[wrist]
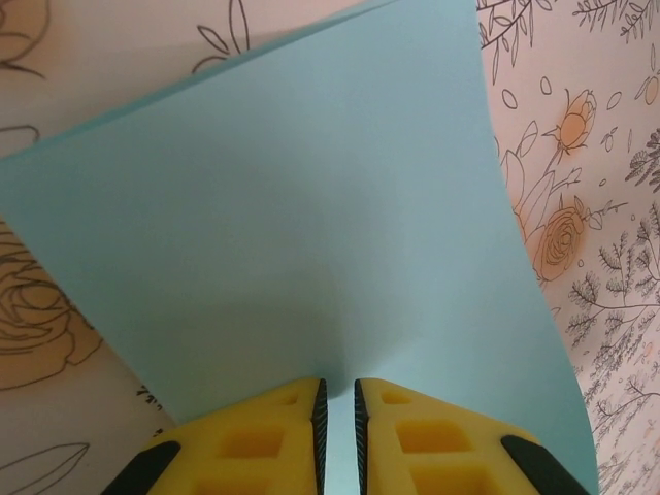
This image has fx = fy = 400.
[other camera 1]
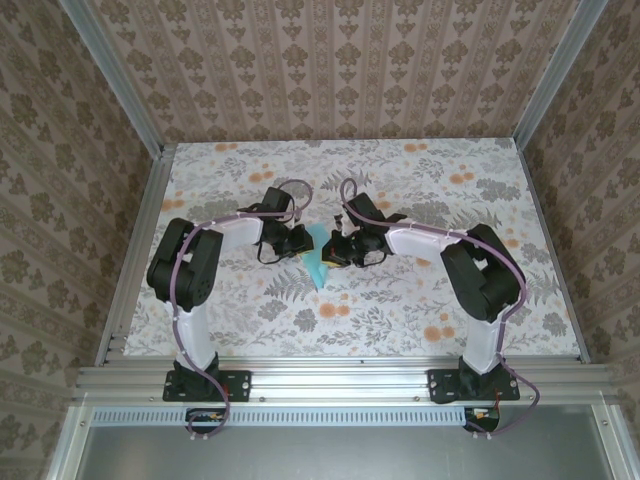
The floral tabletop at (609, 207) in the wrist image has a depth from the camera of 5.8 in.
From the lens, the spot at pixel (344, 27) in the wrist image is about 2.9 in away.
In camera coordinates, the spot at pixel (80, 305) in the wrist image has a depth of 2.4 in.
